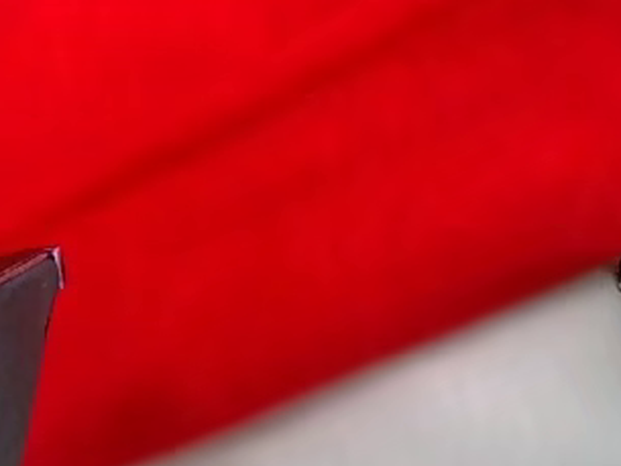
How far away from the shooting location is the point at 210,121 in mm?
126

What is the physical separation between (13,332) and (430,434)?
5.4 centimetres

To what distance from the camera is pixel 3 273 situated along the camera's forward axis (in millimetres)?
88

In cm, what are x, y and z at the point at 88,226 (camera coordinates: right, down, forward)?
(-3.7, -0.1, 13.4)

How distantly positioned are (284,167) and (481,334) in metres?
0.04

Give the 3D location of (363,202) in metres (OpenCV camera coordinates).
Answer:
(0.008, -0.004, 0.114)

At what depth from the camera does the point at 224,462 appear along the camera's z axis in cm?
11.8

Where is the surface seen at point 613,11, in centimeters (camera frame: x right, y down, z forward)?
(4.0, -2.9, 10.3)

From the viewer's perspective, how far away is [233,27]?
129mm

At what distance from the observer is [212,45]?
130mm

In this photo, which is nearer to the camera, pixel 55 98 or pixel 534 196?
pixel 534 196

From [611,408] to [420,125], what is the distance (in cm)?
4.4

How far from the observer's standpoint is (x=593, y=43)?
4.08 inches

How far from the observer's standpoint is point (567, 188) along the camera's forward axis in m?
0.10

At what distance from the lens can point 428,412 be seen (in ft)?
0.35

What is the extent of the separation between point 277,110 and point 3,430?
0.201 feet

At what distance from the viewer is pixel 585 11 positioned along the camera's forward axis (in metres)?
0.10

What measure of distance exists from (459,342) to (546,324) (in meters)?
0.01

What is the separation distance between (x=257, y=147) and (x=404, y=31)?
2.8 centimetres
